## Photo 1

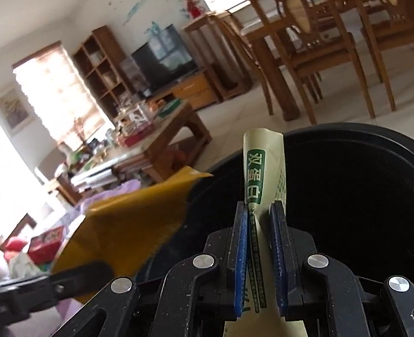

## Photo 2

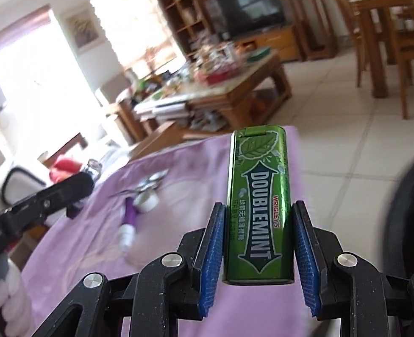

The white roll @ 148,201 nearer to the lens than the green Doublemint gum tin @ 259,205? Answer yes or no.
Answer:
No.
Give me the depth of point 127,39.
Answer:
11.8 feet.
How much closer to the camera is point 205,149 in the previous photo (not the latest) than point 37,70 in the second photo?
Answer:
1.4 feet.
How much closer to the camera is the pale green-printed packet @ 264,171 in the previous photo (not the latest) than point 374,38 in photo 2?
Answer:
4.0 feet.
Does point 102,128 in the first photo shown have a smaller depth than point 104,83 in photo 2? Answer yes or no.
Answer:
No.
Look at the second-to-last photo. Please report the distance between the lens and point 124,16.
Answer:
11.8 feet.
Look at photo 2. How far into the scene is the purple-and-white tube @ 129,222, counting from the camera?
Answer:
1.3 feet.
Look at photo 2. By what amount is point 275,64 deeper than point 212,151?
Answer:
5.3 feet.
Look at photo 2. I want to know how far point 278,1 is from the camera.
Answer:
9.1 feet.
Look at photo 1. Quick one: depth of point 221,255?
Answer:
0.3 feet.
